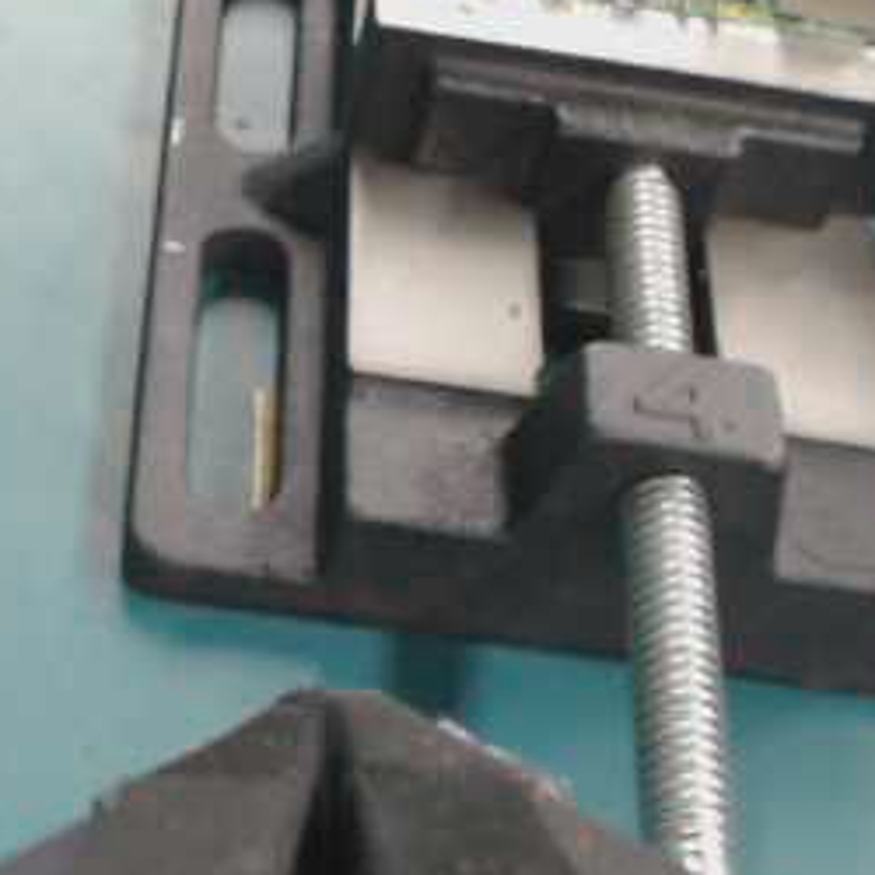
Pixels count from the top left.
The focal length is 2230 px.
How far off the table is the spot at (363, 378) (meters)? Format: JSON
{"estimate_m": 0.028}
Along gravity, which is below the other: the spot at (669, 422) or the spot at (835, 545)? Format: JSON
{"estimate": "spot at (835, 545)"}
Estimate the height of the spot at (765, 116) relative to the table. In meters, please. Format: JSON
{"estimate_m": 0.052}
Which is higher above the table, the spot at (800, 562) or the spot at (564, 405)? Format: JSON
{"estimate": "spot at (564, 405)"}
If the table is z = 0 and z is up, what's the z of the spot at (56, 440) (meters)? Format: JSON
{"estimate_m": 0.000}
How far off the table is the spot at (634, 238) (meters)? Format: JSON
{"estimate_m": 0.043}
